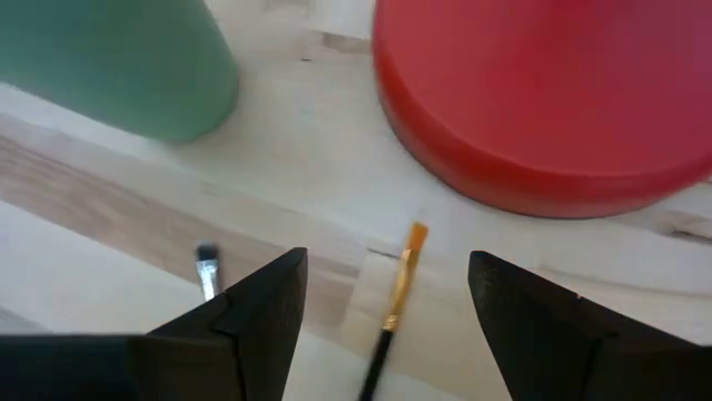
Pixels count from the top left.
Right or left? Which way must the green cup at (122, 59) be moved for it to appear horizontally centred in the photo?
right
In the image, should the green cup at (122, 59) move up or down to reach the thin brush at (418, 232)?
down
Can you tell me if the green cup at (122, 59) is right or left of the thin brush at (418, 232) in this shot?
left
